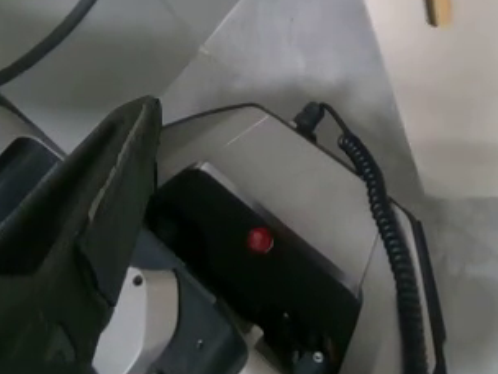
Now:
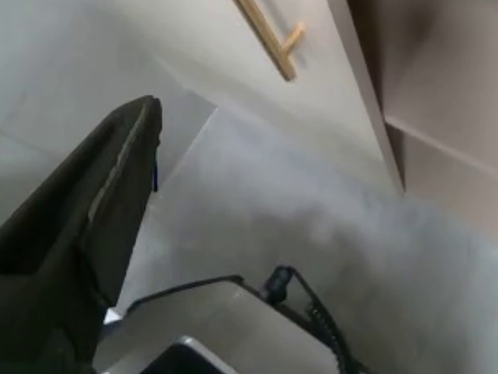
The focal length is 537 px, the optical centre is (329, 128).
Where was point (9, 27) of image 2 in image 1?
out of view
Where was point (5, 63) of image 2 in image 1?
out of view
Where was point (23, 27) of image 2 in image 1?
out of view
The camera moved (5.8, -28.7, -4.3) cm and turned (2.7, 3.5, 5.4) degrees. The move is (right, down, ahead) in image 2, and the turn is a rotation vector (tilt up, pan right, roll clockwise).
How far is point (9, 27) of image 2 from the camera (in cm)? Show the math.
Same point in image 1: out of view, so can't triangulate
Depth by eye ≈ 55.6 cm
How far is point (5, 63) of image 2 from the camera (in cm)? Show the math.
Same point in image 1: out of view, so can't triangulate
Depth by eye ≈ 57.6 cm
